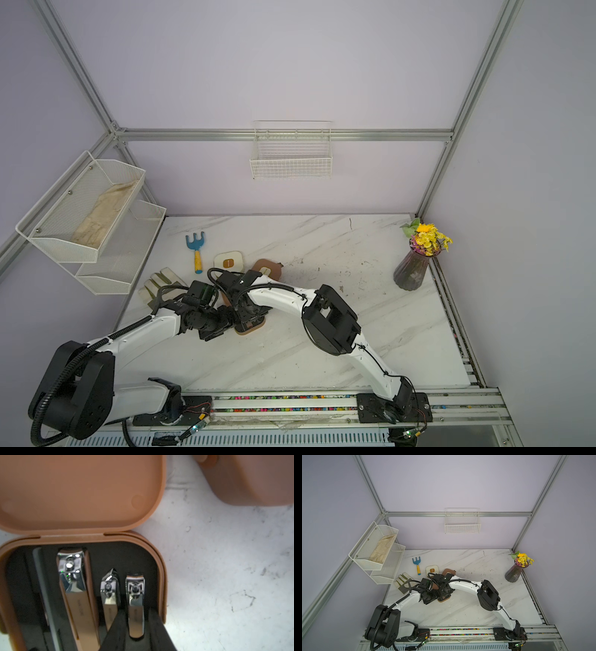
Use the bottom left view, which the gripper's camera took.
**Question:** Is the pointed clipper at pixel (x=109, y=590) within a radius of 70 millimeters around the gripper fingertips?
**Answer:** yes

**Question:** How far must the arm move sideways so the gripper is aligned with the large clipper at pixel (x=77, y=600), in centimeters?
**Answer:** left: 3.9 centimeters

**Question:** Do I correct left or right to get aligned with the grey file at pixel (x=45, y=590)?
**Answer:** left

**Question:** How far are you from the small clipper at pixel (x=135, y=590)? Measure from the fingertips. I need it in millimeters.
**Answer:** approximately 24 millimeters

